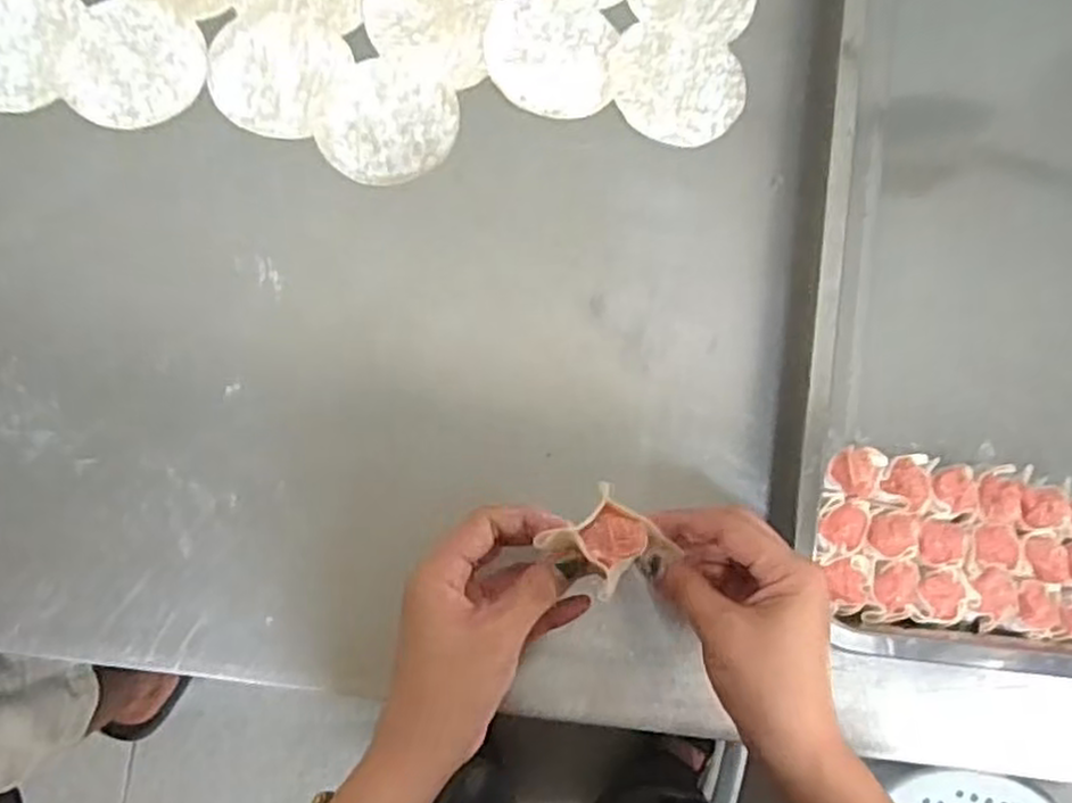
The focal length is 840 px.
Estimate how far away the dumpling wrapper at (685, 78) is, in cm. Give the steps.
Edges: (610, 84), (746, 84)
Real size ≈ 8.3 cm
Size in the image = 746 − 610 = 136 px
Distance = focal length × real size / size in the image = 840 × 8.3 / 136 = 51.3 cm
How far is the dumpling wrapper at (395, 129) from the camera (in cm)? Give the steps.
Edges: (313, 125), (459, 125)
Real size ≈ 8.6 cm
Size in the image = 459 − 313 = 146 px
Distance = focal length × real size / size in the image = 840 × 8.6 / 146 = 49.5 cm
